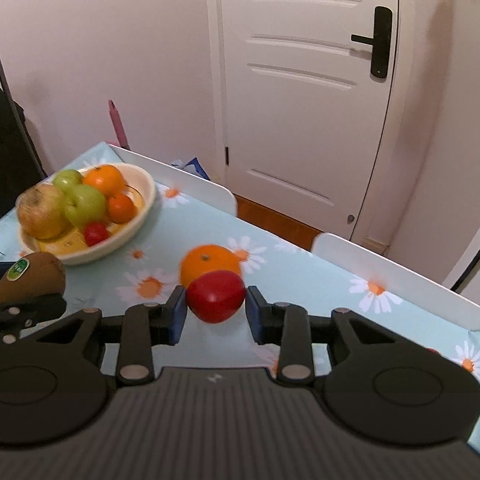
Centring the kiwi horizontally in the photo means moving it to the right.
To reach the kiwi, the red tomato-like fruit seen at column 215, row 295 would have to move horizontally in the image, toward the left.
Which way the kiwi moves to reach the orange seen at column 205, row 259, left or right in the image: right.
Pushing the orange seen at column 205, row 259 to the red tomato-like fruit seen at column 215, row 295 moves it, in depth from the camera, closer
